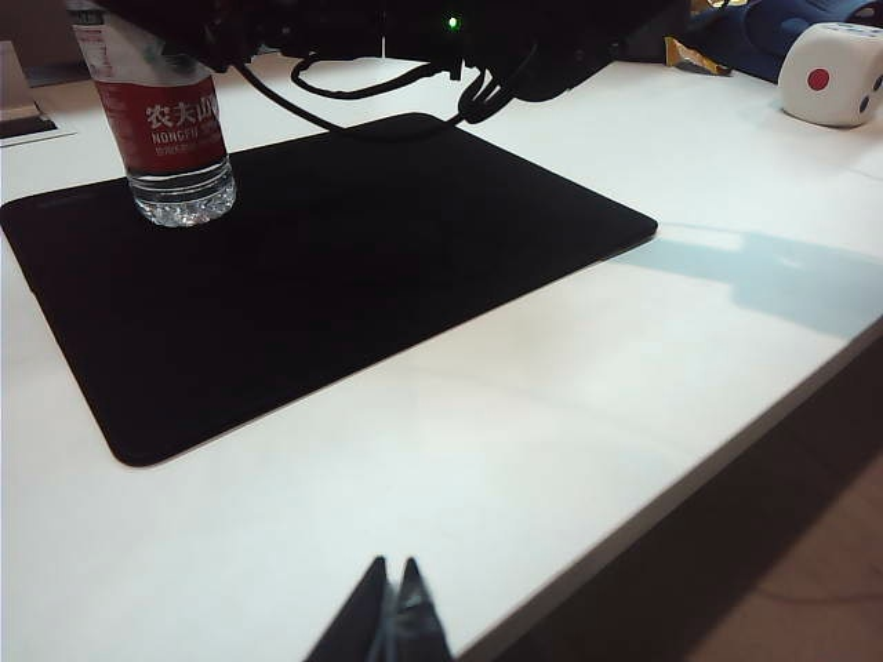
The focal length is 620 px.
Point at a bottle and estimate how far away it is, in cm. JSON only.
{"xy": [157, 95], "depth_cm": 34.4}
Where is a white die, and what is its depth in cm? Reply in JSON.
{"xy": [832, 69], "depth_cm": 59.8}
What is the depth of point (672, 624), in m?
0.817
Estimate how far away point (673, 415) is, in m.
0.291
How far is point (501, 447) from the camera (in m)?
0.271
